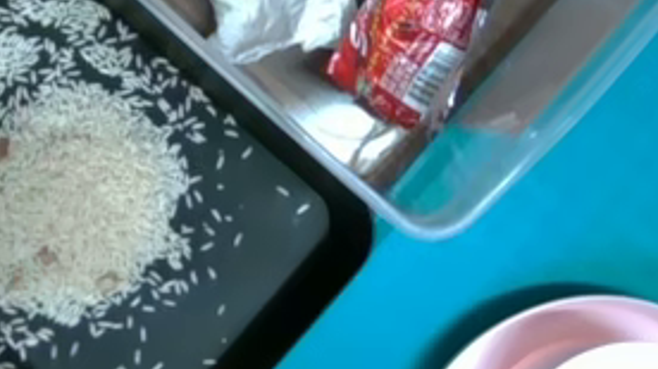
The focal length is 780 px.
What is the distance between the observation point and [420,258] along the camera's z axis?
38.2 cm

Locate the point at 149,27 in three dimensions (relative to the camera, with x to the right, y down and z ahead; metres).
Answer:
(-0.082, -0.072, 0.344)

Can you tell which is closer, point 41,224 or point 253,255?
point 41,224

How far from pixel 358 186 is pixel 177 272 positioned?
10.5 centimetres

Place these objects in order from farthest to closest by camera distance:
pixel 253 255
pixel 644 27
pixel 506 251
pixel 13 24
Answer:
pixel 506 251 > pixel 253 255 > pixel 13 24 > pixel 644 27

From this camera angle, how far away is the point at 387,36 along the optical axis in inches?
13.08

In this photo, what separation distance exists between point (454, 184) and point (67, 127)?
17.2 cm

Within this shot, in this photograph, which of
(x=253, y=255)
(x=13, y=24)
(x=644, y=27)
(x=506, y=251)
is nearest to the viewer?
(x=644, y=27)

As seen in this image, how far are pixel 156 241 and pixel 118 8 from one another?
0.109 m

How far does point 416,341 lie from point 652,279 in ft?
0.399

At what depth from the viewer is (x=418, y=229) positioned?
12.37 inches

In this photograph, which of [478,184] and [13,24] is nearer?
[478,184]

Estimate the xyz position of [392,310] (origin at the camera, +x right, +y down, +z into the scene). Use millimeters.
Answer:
(29, 60, 381)

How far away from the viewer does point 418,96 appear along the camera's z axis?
0.344m

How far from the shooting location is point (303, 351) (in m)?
0.374

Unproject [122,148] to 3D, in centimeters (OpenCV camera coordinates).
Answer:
(-9.5, -1.6, 34.8)

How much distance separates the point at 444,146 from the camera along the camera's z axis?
36.3 cm

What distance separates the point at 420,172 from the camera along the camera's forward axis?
36.4cm

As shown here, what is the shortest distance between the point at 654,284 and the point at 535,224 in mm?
68

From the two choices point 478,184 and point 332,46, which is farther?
point 332,46

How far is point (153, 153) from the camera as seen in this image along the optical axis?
351 mm

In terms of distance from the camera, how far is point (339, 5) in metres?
0.327

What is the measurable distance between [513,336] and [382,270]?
2.57 inches
